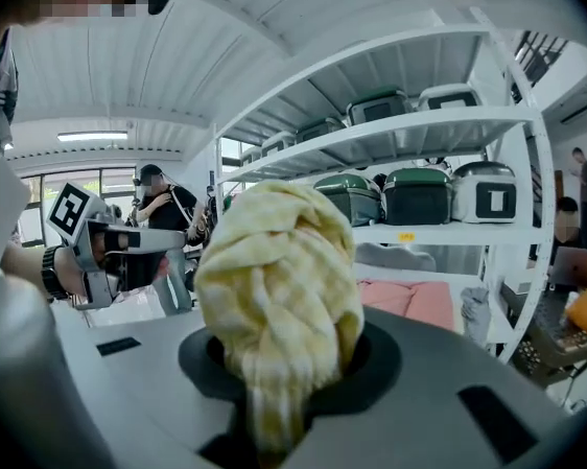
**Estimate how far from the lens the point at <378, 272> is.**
44.0 inches

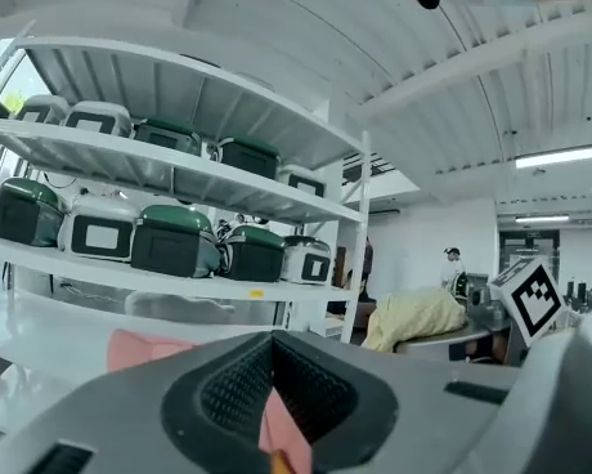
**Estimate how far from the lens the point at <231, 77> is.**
24.9 inches

